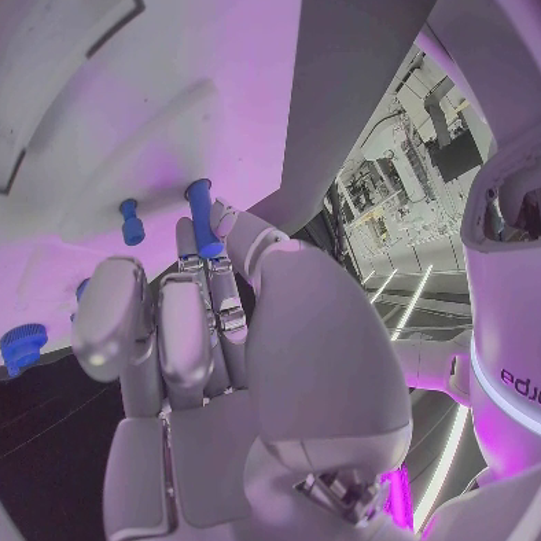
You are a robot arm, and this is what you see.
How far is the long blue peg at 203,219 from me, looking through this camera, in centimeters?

12.1 centimeters

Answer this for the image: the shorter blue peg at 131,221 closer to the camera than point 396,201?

yes

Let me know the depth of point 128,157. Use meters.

0.069 meters

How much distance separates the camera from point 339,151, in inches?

9.7 inches

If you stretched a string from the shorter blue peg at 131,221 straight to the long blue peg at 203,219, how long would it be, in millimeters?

48 millimeters

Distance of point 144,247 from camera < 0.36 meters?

yes

